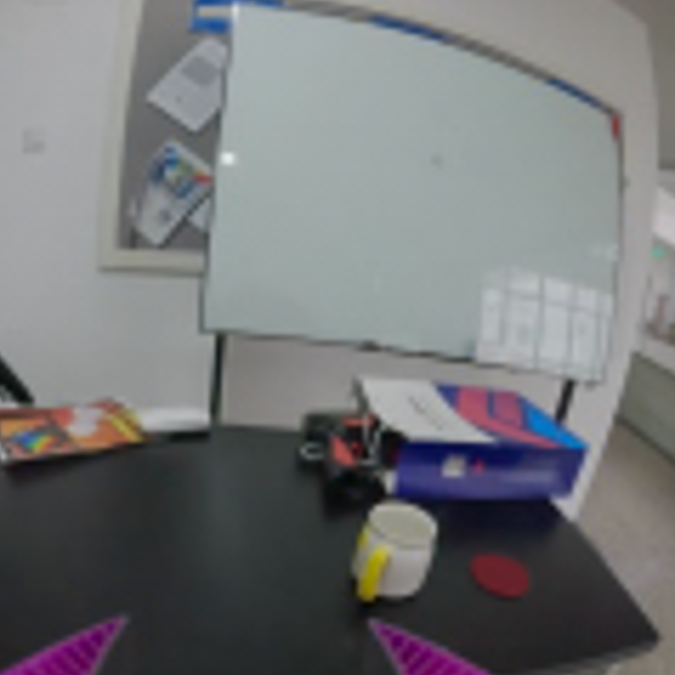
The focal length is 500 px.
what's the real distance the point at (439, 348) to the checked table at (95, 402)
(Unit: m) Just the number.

not in the image

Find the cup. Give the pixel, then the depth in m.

(399, 553), 0.50 meters

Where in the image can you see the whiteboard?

(411, 184)

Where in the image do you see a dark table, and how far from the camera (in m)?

(184, 575), 0.49 meters

